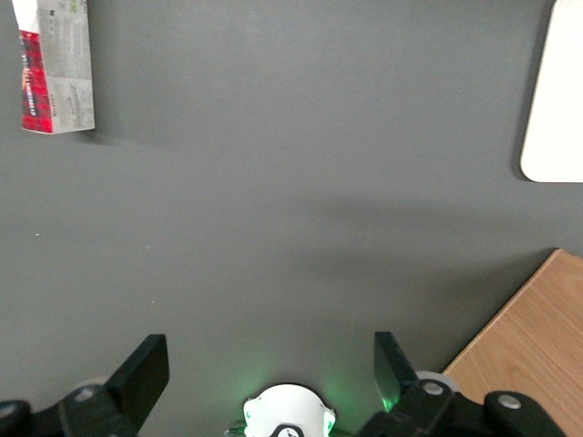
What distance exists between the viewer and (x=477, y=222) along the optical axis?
0.570 metres

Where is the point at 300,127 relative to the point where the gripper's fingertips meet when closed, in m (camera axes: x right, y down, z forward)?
(0.021, -0.198, 0.376)

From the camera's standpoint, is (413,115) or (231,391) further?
(231,391)

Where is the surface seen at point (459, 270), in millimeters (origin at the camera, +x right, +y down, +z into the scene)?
(282, 81, 600)

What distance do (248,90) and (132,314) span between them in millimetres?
468

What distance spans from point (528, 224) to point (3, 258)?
3.025 feet

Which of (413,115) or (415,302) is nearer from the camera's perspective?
(413,115)

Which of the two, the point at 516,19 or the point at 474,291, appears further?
the point at 474,291

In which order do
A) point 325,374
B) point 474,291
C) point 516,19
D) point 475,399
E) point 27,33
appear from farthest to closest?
point 325,374 > point 474,291 > point 475,399 > point 516,19 > point 27,33

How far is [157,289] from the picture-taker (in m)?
0.651

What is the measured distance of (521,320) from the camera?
0.559 metres

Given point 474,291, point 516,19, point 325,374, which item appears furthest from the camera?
point 325,374

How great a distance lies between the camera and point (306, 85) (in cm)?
51.8

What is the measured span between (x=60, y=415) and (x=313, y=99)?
1.634 ft

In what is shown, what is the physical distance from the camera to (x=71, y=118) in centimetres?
50.3

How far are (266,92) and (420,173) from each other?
26.7 centimetres

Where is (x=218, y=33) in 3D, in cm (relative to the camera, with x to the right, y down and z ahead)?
(-10.9, -27.2, 50.3)

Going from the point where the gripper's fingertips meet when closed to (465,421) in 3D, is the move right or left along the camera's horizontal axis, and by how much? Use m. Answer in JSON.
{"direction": "right", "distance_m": 0.059}

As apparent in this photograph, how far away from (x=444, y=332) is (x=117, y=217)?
2.033 ft

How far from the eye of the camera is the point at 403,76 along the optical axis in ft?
1.662

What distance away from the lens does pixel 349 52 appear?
19.71 inches

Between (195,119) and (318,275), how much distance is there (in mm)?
327

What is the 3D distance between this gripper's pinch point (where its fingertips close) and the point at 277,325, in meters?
0.517

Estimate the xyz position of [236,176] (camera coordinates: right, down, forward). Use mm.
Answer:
(-93, -76, 571)

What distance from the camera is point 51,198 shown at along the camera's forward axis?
23.75 inches

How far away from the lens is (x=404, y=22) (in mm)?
484

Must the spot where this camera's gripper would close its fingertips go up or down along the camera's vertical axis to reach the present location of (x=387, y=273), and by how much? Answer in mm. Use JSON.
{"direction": "down", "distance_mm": 35}
